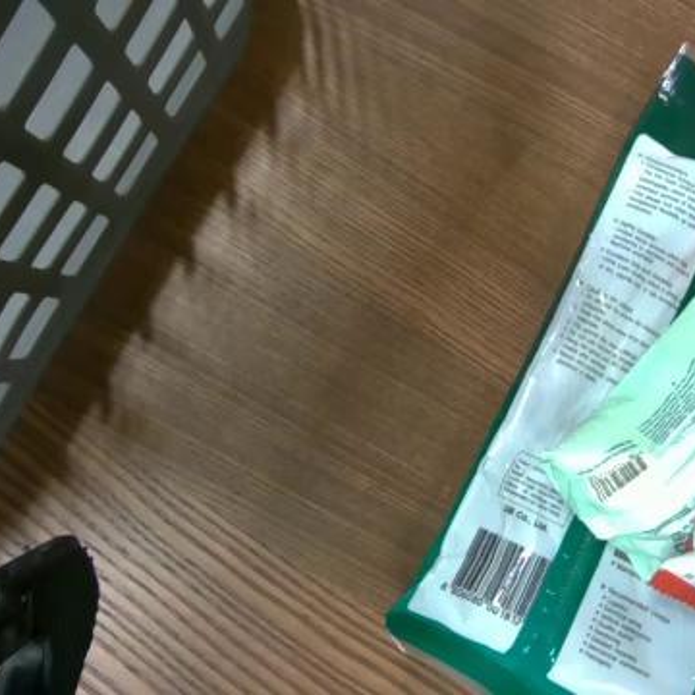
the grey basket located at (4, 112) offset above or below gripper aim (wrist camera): Up 5.6 cm.
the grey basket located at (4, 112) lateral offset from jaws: Left 11.4 cm.
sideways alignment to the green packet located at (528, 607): Right 4.4 cm.
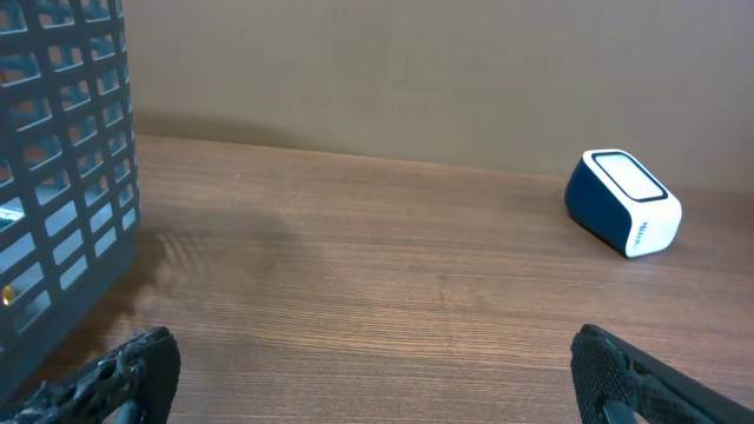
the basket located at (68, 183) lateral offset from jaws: Left 19.5 cm.
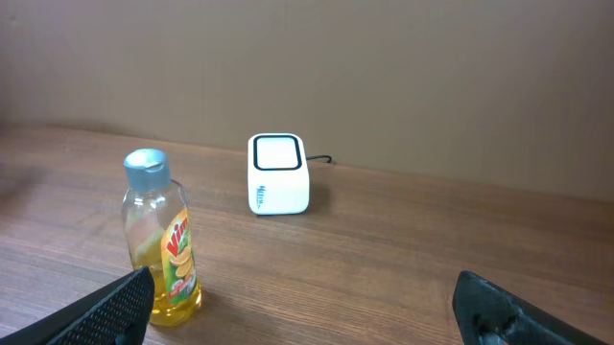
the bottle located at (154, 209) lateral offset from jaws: Left 11.8 cm.
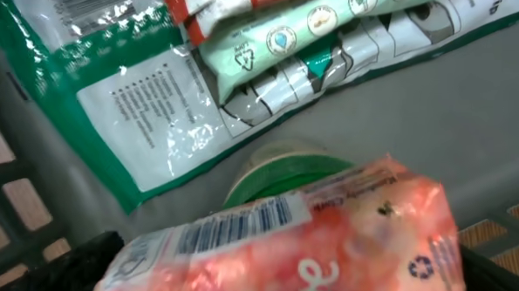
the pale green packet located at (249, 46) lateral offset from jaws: Left 1.0 cm.
